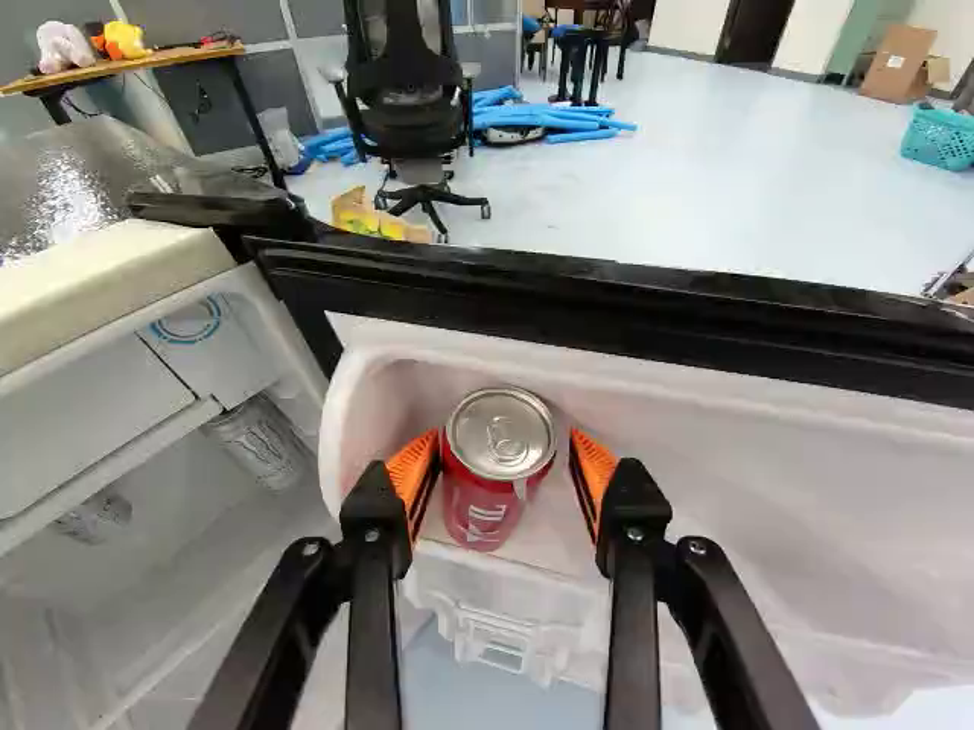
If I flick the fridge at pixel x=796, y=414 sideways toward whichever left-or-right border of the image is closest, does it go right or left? Right.
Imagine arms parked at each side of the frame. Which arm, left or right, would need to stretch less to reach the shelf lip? Left.
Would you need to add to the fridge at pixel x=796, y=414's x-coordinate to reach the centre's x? No.
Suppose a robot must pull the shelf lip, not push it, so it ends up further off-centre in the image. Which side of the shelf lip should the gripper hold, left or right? Left.
